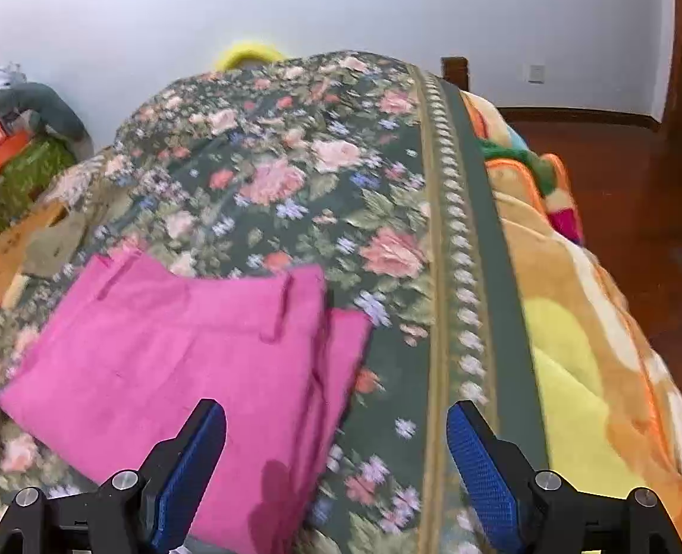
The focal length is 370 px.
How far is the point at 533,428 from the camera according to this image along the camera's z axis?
0.167 metres

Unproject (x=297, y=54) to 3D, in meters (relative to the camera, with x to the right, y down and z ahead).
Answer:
(-0.175, -0.943, 1.337)

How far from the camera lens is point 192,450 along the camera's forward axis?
0.254ft

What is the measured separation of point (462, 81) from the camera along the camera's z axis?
85.0 centimetres

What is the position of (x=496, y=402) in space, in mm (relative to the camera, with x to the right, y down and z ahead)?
(88, 68, 184)

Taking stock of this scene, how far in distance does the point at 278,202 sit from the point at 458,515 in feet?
0.991

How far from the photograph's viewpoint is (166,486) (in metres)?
0.063

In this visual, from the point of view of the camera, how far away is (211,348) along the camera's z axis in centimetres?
20.5

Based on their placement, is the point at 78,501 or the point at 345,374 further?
the point at 345,374

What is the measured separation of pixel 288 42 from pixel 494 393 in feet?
5.085

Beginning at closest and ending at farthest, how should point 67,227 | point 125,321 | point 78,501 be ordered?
point 78,501, point 125,321, point 67,227

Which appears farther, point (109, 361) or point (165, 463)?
point (109, 361)

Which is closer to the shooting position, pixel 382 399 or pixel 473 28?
pixel 382 399

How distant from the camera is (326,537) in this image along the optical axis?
13.6 centimetres

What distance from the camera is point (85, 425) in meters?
0.168

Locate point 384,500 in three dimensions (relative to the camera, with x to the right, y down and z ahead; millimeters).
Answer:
(22, 107, 153)

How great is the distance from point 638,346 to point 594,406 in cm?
7.4

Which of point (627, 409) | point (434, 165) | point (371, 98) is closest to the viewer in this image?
point (627, 409)

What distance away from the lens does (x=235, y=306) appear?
0.227 meters

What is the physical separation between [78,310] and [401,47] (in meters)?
1.554

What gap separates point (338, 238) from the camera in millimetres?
301

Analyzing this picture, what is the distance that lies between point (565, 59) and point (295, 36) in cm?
126.1

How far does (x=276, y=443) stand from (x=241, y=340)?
0.227ft
